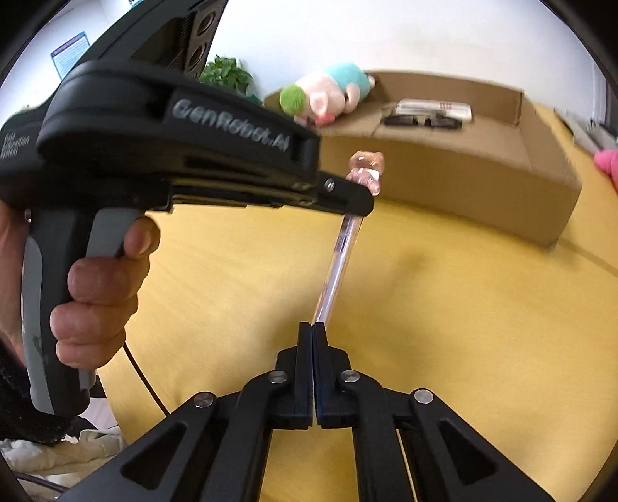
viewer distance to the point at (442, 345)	13.8 cm
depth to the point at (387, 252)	19.7 cm
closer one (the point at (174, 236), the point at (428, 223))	the point at (428, 223)
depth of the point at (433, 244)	18.7 cm
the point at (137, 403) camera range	17.0 cm
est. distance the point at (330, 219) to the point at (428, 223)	10.1 cm
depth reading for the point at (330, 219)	24.1 cm
